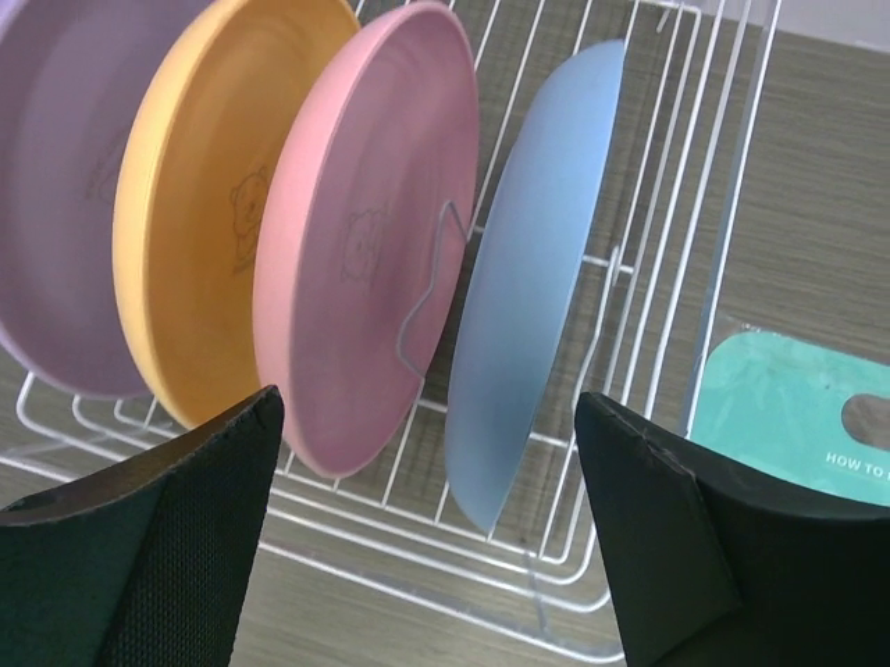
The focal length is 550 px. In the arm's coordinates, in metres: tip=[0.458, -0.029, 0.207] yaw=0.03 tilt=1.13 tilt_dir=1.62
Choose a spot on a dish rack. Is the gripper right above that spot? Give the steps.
Dish rack: at (384, 528)
Spot straight below the gripper: (448, 443)
Gap right in the picture ≈ -0.038 m
Gap up in the picture ≈ -0.050 m
Picture right, in the arm's axes = (cos(yaw), sin(yaw)) = (cos(0.03), sin(0.03)) = (1.000, 0.030)
Picture up, in the arm's axes = (-sin(yaw), cos(yaw)) = (-0.030, 1.000)
Move = gap right × picture right + gap up × picture up = -0.038 × (1.000, 0.030) + (-0.050) × (-0.030, 1.000) = (-0.036, -0.051) m
New position = tip + move = (0.458, -0.029) + (-0.036, -0.051) = (0.422, -0.080) m
Distance to move = √((-0.036)² + (-0.051)²) = 0.062 m
Lined up (within 0.02 m)? 0.062 ≥ 0.02, so no
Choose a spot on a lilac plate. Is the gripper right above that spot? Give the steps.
Lilac plate: at (78, 59)
Spot straight below the gripper: (448, 443)
Gap right in the picture ≈ -0.139 m
Gap up in the picture ≈ 0.135 m
Picture right, in the arm's axes = (cos(yaw), sin(yaw)) = (cos(0.03), sin(0.03)) = (1.000, 0.030)
Picture up, in the arm's axes = (-sin(yaw), cos(yaw)) = (-0.030, 1.000)
Move = gap right × picture right + gap up × picture up = -0.139 × (1.000, 0.030) + 0.135 × (-0.030, 1.000) = (-0.143, 0.131) m
New position = tip + move = (0.458, -0.029) + (-0.143, 0.131) = (0.315, 0.102) m
Distance to move = √((-0.143)² + 0.131²) = 0.194 m
Lined up (within 0.02 m)? 0.194 ≥ 0.02, so no
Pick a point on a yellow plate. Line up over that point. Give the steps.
Yellow plate: at (192, 316)
Spot straight below the gripper: (448, 443)
Gap right in the picture ≈ -0.092 m
Gap up in the picture ≈ 0.038 m
Picture right, in the arm's axes = (cos(yaw), sin(yaw)) = (cos(0.03), sin(0.03)) = (1.000, 0.030)
Picture up, in the arm's axes = (-sin(yaw), cos(yaw)) = (-0.030, 1.000)
Move = gap right × picture right + gap up × picture up = -0.092 × (1.000, 0.030) + 0.038 × (-0.030, 1.000) = (-0.093, 0.035) m
New position = tip + move = (0.458, -0.029) + (-0.093, 0.035) = (0.365, 0.006) m
Distance to move = √((-0.093)² + 0.035²) = 0.099 m
Lined up before the move (within 0.02 m)? 0.099 ≥ 0.02, so no
